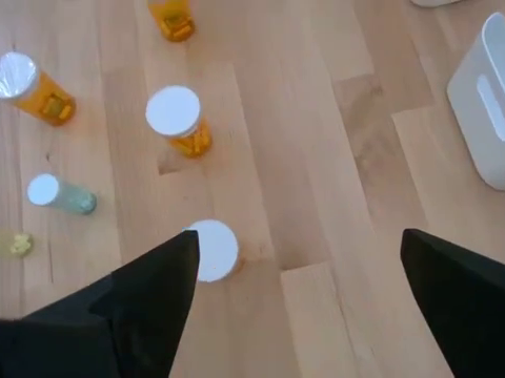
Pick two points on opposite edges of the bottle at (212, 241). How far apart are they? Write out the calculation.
Actual size ≈ 4.4 cm
Edge pixels: (206, 219), (223, 277)
Size in pixels = sqrt((223 - 206)^2 + (277 - 219)^2) = 60 px
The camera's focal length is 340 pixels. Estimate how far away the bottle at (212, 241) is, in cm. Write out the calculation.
Depth = focal length * actual size / size in pixels = 340 * 4.4 / 60 = 24.9 cm
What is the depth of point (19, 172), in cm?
34.2
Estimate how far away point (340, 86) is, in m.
0.350
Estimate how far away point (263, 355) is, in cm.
28.8
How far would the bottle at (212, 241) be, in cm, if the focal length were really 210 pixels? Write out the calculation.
Depth = focal length * actual size / size in pixels = 210 * 4.4 / 60 = 15.4 cm
